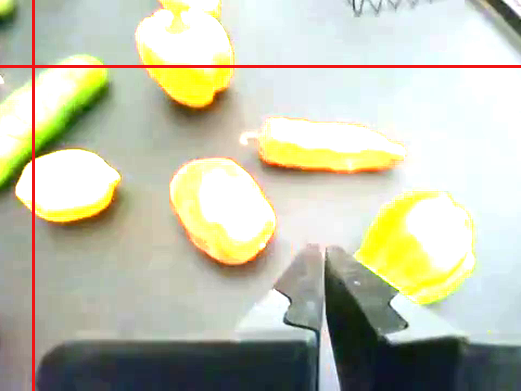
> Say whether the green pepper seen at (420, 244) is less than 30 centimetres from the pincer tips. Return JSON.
{"estimate": true}
